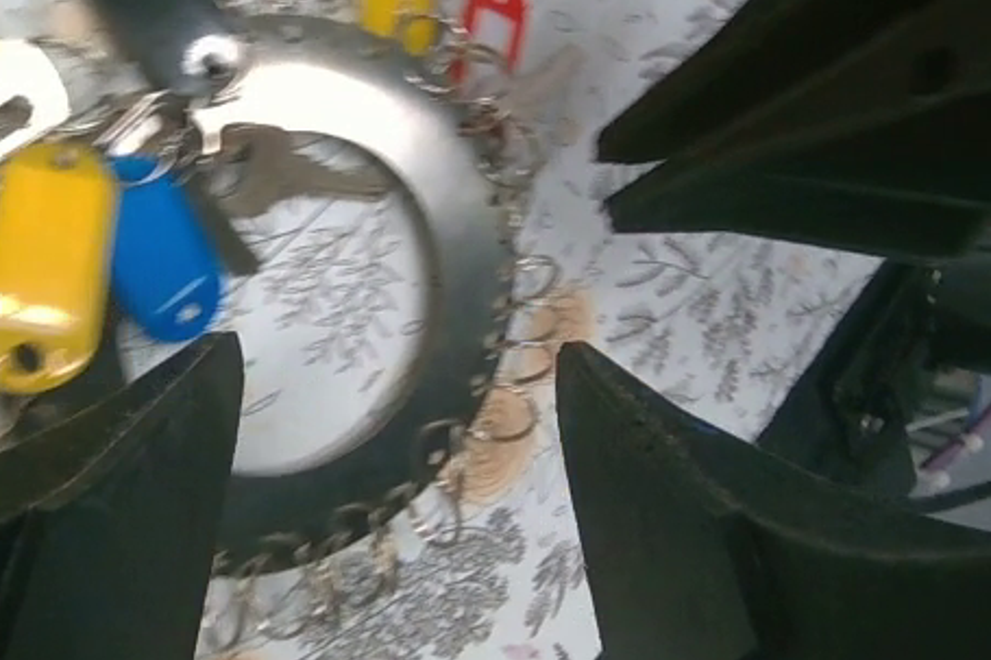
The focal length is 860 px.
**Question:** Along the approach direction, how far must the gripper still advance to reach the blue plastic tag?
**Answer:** 34 millimetres

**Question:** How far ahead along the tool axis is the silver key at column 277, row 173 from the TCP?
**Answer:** 67 millimetres

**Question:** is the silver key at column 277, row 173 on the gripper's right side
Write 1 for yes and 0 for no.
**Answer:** 0

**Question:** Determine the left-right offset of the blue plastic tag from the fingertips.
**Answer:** 51 millimetres to the left

